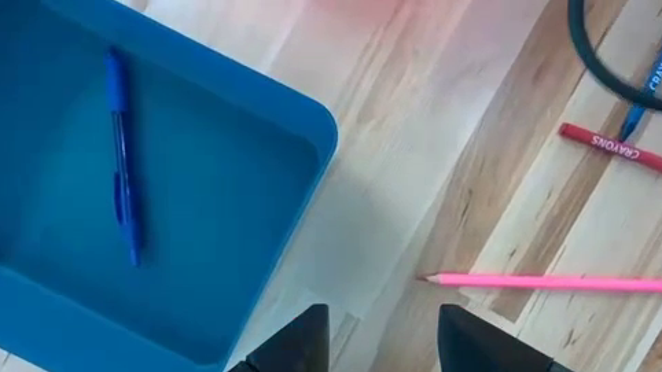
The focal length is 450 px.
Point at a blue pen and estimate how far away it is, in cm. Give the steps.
Location: (122, 192)
Endpoints: (111, 51), (131, 264)
Span in pixels = sqrt((131 - 111)^2 + (264 - 51)^2) = 214 px
Real span: about 13.5 cm
Depth = focal length * real span / span in pixels = 450 * 13.5 / 214 = 28.4 cm
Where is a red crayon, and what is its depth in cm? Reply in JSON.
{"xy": [572, 131], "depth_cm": 28.6}
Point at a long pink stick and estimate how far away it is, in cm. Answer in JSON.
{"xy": [647, 286], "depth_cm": 29.2}
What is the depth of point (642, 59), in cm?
28.7
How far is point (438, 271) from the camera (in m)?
0.294
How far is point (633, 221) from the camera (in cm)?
29.2
